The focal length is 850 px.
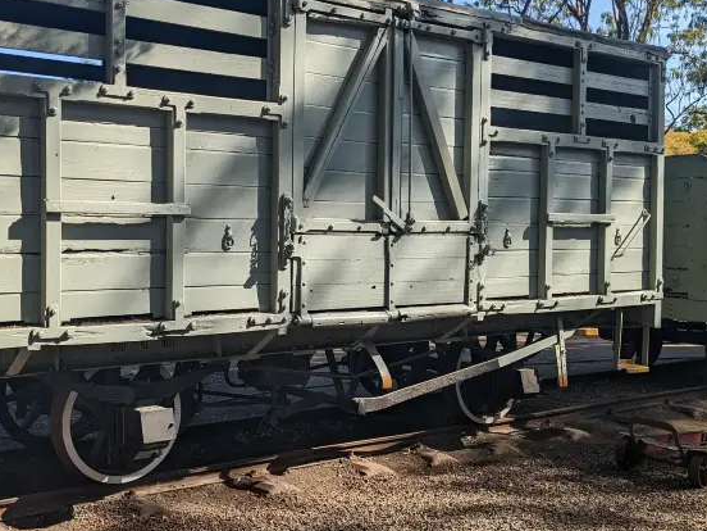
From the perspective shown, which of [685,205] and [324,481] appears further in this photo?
[685,205]

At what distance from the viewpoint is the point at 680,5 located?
22.3m

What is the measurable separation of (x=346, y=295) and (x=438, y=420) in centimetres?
254

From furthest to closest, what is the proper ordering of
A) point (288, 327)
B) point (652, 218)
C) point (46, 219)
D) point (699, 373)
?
point (699, 373), point (652, 218), point (288, 327), point (46, 219)

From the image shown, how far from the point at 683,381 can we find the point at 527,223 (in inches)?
185

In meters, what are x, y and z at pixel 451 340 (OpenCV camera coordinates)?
(0.78, 0.60, 6.94)

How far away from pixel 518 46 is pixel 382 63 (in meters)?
1.56

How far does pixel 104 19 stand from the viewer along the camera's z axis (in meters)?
4.82

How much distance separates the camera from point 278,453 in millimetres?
6431

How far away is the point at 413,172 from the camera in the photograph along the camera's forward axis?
6.24 metres

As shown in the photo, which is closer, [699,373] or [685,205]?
[685,205]

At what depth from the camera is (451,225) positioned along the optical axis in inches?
252

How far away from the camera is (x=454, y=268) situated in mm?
6471

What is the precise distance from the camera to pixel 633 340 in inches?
405

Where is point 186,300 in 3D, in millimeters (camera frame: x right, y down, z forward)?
(-1011, 214, 5087)

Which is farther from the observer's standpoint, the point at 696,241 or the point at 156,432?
the point at 696,241

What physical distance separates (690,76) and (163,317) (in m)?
23.3

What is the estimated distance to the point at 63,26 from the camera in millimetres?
4761

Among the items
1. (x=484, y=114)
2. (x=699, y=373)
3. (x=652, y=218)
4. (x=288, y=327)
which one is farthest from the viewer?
(x=699, y=373)

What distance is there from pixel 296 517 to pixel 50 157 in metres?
2.58

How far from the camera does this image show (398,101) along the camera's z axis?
20.1 feet

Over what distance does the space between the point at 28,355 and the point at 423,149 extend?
3.17m

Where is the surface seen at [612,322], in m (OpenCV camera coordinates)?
(2.40, 0.53, 8.24)
